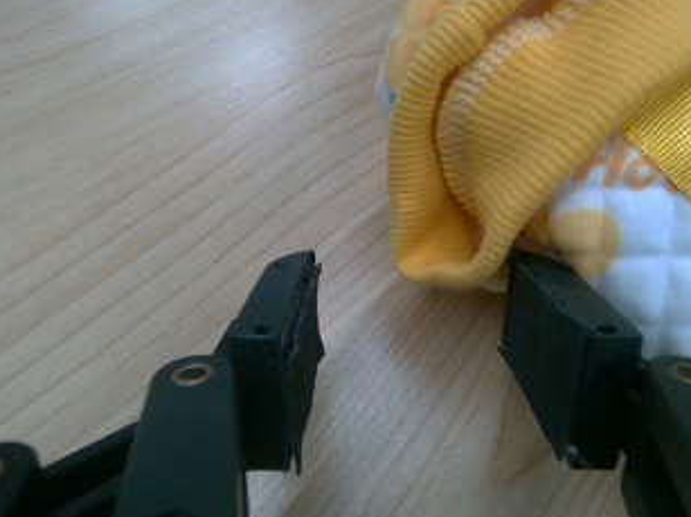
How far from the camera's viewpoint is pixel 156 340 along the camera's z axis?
12.9cm

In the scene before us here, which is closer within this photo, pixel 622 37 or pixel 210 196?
pixel 622 37

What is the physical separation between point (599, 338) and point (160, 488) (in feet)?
0.19

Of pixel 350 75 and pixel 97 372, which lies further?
pixel 350 75

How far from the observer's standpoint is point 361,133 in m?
0.17

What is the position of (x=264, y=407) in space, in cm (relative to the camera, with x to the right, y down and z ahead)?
(-1.2, 2.2, 7.2)

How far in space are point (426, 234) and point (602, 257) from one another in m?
0.04

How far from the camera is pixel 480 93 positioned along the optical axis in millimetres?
94

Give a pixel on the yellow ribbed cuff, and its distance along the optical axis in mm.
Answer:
(516,106), 91 mm

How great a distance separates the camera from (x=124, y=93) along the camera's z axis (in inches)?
7.13

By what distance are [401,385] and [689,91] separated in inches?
3.34

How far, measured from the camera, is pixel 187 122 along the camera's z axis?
0.565 ft

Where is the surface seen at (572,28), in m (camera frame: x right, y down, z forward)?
(0.042, -0.042, 0.088)

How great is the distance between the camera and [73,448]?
0.11m

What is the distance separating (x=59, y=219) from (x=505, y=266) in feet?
0.43

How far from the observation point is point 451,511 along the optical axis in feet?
0.35

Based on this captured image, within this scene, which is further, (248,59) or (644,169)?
(248,59)

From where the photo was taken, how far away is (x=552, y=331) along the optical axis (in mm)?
77
